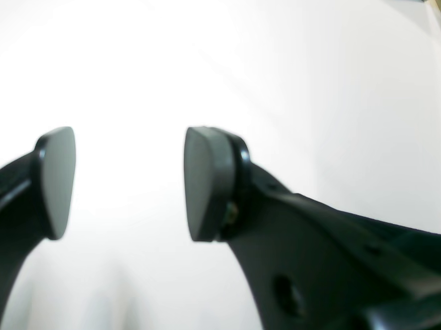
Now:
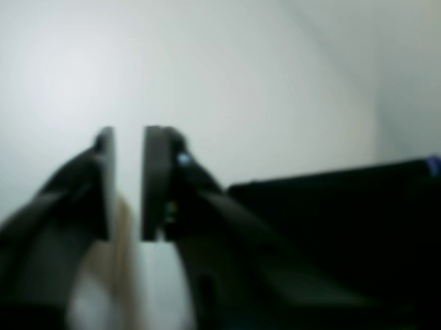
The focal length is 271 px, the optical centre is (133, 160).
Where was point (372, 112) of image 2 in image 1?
[308, 160]
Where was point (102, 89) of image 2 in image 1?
[92, 159]
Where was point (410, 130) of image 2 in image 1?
[343, 172]
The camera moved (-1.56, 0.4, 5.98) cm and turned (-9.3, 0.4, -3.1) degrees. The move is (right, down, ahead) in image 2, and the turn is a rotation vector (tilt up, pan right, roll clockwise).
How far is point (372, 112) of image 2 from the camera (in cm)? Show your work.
In image 1: (308, 160)
Lens distortion: small
Corrected for the turn = (308, 160) rotated by (9.3, -0.4, 3.1) degrees = (308, 125)
Disparity in x = 308 − 372 = -64 px
Pixels from centre = 308 − 133 = 175 px
Depth = (focal length × move right − pixels from centre × move ahead) ÷ disparity = (271 × (-1.56) − 175 × 5.98) ÷ (-64) = (-422.76 − 1046.5) ÷ (-64) = -1469.26 ÷ (-64) = 23.0 cm
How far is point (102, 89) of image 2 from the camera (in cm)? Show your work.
In image 1: (92, 159)
Lens distortion: small
Corrected for the turn = (92, 159) rotated by (9.3, -0.4, 3.1) degrees = (91, 112)
Disparity in y = 112 − 89 = 23 px
Pixels from centre = 112 − 160 = -48 px
Depth = (focal length × move down − pixels from centre × move ahead) ÷ disparity = (271 × 0.4 − (-48) × 5.98) ÷ 23 = (108.4 − (-287.04)) ÷ 23 = 395.44 ÷ 23 = 17.2 cm
